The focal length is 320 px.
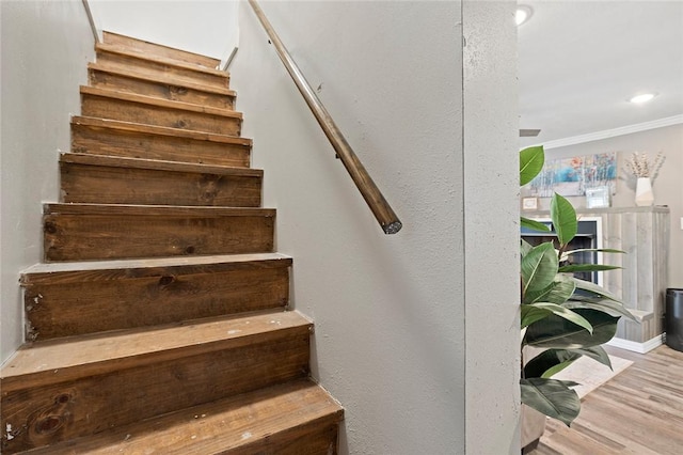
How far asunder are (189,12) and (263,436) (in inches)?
144

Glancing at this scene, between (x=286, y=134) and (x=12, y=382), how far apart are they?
3.65ft

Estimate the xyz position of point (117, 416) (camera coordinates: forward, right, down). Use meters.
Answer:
(0.86, -0.60, 0.50)

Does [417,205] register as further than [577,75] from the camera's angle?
No

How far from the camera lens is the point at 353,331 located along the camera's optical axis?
3.05 ft

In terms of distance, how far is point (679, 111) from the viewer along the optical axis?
331 cm

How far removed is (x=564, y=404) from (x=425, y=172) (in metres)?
0.58

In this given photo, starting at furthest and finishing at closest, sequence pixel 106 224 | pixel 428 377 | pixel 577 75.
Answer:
1. pixel 577 75
2. pixel 106 224
3. pixel 428 377

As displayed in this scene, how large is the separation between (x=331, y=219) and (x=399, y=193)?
36 cm

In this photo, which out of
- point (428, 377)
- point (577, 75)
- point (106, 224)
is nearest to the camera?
point (428, 377)

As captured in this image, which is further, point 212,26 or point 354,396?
point 212,26

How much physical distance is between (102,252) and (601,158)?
5.15m

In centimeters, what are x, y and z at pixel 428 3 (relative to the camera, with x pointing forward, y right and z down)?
(66, 18, -46)

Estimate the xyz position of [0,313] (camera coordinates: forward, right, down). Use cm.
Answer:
(78, -83, 21)

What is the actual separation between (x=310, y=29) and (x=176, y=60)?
1783 millimetres

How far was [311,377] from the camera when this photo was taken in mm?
1135

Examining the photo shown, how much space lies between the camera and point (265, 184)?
5.23ft

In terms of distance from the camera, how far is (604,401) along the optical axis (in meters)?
2.30

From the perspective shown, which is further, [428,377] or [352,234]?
[352,234]

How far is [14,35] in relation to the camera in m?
0.85

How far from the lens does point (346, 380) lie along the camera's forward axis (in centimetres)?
96

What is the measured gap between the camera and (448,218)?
612mm

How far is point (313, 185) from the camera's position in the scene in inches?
45.4
